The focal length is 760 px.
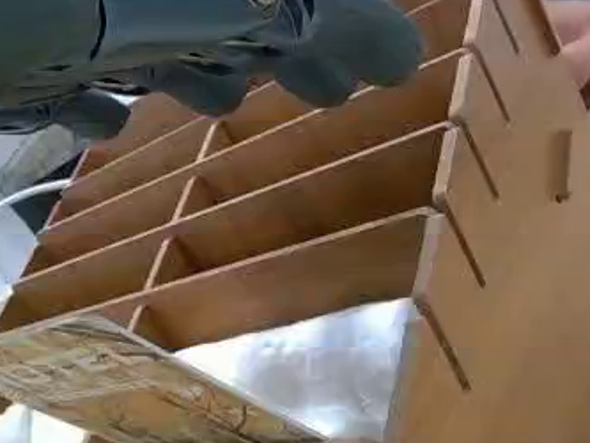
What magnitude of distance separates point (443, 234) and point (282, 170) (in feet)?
0.277

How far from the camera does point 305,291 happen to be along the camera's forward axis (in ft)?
0.595

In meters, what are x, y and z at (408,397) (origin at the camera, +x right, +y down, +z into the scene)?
(0.019, 0.030, 0.127)

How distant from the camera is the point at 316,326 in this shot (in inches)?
6.82

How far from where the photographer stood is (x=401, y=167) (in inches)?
7.10

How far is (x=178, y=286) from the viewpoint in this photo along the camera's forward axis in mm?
200

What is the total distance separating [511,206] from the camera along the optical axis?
0.571 ft

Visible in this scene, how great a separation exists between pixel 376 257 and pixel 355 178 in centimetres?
2.7

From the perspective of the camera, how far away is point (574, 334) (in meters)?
0.186

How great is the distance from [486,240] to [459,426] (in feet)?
0.135

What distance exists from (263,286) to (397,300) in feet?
0.121

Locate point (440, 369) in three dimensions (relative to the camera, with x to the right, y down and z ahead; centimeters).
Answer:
(2.5, 2.6, 13.6)

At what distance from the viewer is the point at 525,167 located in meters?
0.186

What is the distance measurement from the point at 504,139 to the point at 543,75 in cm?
3.8

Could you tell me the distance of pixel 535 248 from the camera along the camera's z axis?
0.179 metres

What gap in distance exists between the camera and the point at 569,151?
0.690 feet

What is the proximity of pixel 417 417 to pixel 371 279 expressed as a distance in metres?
0.048

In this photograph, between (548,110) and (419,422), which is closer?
(419,422)

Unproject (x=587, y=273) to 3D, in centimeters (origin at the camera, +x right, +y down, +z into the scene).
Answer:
(7.3, 1.4, 20.0)
